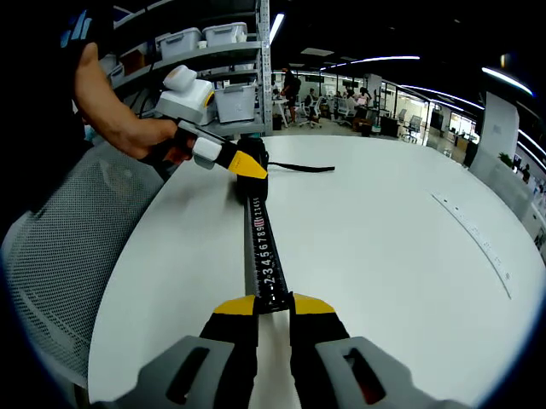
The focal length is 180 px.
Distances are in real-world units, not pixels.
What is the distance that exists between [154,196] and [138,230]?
0.13 meters

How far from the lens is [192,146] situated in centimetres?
20.4

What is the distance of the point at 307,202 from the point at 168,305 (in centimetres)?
22.7

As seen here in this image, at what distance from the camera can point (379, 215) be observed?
0.24 metres

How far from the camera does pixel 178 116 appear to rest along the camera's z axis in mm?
190

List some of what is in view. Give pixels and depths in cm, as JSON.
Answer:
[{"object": "blade", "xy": [260, 247], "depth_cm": 15.3}, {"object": "case", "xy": [253, 187], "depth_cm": 24.5}]

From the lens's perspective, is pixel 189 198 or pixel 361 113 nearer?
pixel 189 198

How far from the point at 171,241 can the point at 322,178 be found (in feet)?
0.91

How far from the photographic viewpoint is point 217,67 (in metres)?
1.11

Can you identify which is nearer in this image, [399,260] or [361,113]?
[399,260]

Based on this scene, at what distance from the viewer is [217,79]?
184.0cm

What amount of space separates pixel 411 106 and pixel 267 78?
19.281ft

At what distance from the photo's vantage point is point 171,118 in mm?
188

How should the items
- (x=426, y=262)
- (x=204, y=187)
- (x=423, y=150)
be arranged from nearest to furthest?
(x=426, y=262) < (x=204, y=187) < (x=423, y=150)

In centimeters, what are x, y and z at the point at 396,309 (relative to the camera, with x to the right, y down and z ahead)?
(11.4, 9.4, 12.4)

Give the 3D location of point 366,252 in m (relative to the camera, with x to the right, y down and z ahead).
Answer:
(0.103, 0.048, 0.185)

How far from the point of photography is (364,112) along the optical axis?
390.8cm

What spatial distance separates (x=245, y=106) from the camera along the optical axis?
106.6cm
